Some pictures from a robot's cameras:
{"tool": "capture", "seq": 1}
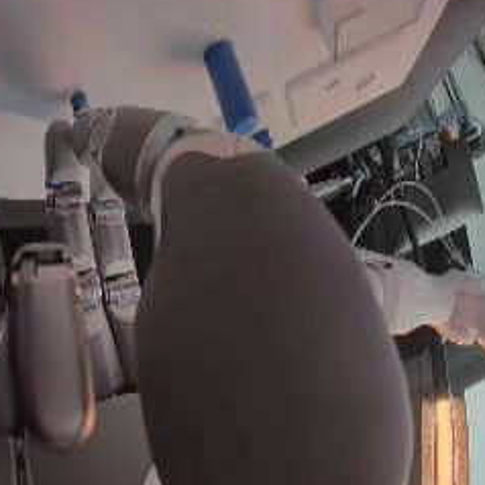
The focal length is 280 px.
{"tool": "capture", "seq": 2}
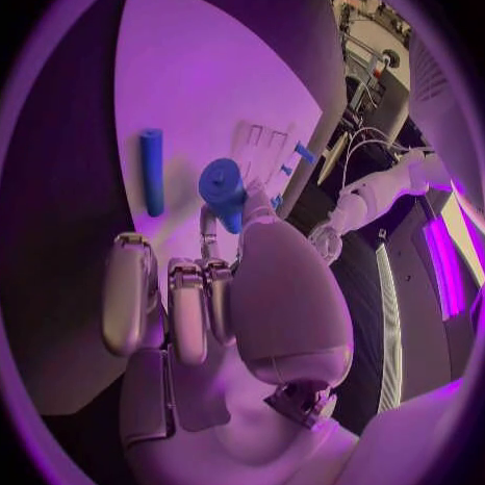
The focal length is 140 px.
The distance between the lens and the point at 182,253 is 0.169 m.
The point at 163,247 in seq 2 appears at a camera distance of 0.134 m.
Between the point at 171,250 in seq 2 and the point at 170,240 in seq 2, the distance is 0.014 m.
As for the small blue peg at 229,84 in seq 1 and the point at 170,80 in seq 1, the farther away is the point at 170,80 in seq 1.
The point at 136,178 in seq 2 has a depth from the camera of 0.075 m.
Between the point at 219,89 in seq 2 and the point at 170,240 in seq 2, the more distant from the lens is the point at 170,240 in seq 2.
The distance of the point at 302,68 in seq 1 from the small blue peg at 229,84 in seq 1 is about 0.100 m.
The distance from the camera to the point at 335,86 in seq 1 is 0.242 m.
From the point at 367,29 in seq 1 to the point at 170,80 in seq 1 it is 0.125 m.
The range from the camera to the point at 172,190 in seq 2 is 0.106 m.
